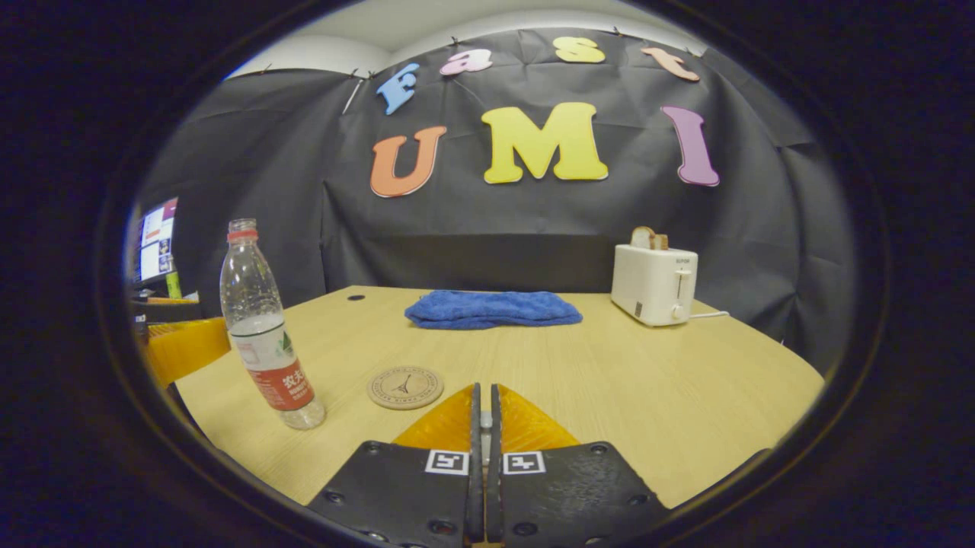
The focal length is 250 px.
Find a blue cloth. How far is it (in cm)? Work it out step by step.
Position in the image: (445, 309)
Opposite edges: (407, 309), (577, 311)
Size in the image = √((577 - 407)² + (311 - 309)²) = 170 px
Actual size ≈ 34.2 cm
Depth = focal length × actual size / size in the image = 250 × 34.2 / 170 = 50.3 cm
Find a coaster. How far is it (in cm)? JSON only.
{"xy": [404, 387], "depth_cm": 25.7}
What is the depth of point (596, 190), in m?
0.56
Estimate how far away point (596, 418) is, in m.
0.20
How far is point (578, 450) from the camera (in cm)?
6.8
